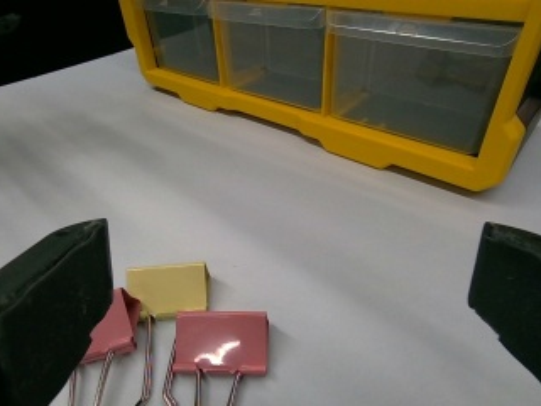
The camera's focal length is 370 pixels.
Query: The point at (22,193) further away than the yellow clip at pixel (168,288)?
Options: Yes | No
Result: Yes
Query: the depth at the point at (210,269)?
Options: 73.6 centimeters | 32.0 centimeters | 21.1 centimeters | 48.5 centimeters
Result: 21.1 centimeters
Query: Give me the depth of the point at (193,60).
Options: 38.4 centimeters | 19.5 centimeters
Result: 38.4 centimeters
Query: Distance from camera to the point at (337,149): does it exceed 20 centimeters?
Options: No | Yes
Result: Yes
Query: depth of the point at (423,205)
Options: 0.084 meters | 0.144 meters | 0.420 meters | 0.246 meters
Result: 0.246 meters
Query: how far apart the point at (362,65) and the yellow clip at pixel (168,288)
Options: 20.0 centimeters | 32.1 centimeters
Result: 20.0 centimeters
